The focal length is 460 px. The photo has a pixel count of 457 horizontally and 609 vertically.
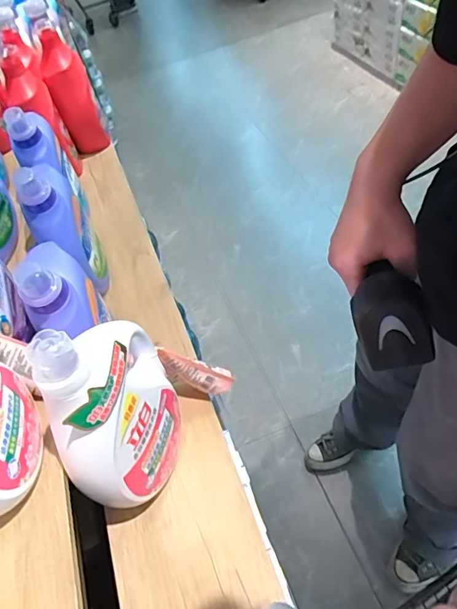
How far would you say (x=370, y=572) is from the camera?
1.236 m

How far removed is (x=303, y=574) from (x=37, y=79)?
1525 millimetres

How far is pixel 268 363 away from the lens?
174.3 centimetres

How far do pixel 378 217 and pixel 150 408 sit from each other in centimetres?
36.8

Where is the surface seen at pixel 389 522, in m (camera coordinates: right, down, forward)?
(0.461, 0.622, 1.317)

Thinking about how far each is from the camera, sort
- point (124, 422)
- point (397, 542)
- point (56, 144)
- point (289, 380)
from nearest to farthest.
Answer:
point (124, 422)
point (56, 144)
point (397, 542)
point (289, 380)

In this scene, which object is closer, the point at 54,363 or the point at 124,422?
the point at 54,363

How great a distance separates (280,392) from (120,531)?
3.427 feet

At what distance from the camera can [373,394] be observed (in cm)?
113.3

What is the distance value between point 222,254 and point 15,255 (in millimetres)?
1393

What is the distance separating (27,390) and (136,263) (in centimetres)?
49.0

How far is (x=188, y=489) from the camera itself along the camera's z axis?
68.9cm

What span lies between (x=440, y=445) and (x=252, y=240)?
1672 mm

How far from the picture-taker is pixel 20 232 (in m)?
0.917

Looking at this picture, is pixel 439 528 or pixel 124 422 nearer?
pixel 124 422

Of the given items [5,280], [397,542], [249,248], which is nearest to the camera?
[5,280]

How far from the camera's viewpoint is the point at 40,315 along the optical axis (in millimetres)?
643

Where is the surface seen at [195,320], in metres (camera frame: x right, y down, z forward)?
(-0.140, 0.069, 1.961)

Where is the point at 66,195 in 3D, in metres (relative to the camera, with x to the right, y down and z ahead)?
(-0.306, -0.205, 0.868)

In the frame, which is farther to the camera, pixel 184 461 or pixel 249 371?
pixel 249 371

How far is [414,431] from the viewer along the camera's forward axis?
2.487 feet

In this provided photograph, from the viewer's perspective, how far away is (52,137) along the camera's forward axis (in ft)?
3.479

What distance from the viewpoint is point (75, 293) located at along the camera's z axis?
2.185ft
